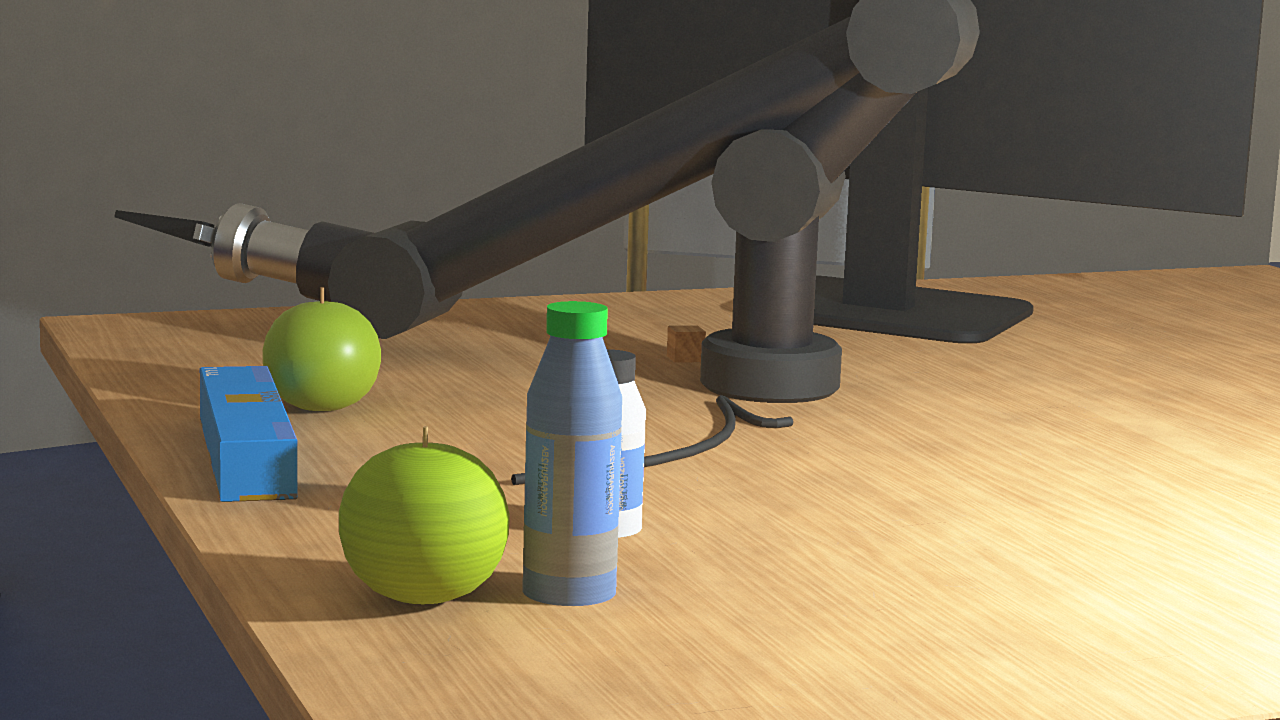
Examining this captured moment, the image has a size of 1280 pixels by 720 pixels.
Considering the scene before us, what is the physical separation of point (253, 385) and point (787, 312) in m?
0.383

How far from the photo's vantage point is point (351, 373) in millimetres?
1440

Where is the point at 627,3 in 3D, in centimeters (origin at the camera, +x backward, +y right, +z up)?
(-191.5, -1.1, 30.9)

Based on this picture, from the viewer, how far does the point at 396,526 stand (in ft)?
3.464

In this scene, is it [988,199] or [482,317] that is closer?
[482,317]

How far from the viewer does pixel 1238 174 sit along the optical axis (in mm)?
1712

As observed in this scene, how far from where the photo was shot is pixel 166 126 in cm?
445.4

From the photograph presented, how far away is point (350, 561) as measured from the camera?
1080 millimetres

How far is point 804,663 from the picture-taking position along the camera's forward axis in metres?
1.031

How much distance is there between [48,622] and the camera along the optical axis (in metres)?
3.442

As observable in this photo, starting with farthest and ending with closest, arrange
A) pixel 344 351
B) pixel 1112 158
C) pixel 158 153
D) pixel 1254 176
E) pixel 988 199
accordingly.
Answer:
pixel 1254 176, pixel 988 199, pixel 158 153, pixel 1112 158, pixel 344 351

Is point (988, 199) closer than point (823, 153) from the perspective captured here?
No

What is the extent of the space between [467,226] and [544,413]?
528 millimetres

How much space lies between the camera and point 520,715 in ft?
3.137

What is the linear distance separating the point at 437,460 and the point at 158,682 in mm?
2258

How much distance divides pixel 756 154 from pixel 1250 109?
438 mm

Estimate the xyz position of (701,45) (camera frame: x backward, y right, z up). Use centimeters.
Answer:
(-189.1, 5.3, 26.9)

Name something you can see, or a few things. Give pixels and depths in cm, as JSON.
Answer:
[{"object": "cube", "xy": [685, 343], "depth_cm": 165.0}, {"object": "monitor", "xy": [980, 128], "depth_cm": 179.6}]
